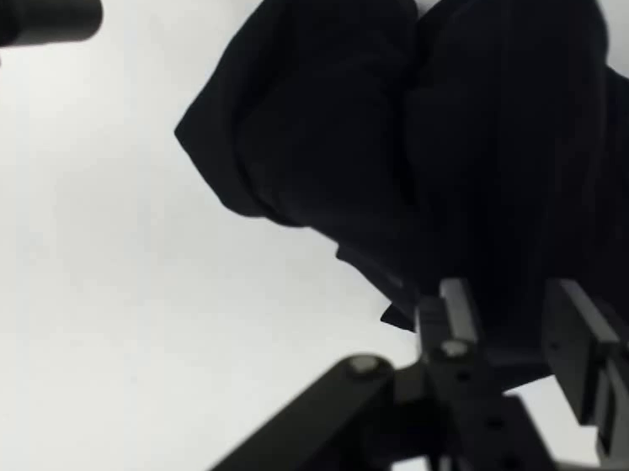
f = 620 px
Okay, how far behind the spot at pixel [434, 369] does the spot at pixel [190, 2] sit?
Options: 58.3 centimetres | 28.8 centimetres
28.8 centimetres
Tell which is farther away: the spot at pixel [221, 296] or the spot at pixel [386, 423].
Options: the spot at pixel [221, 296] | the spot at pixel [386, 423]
the spot at pixel [221, 296]
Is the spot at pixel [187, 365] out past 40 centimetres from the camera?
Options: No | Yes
Yes
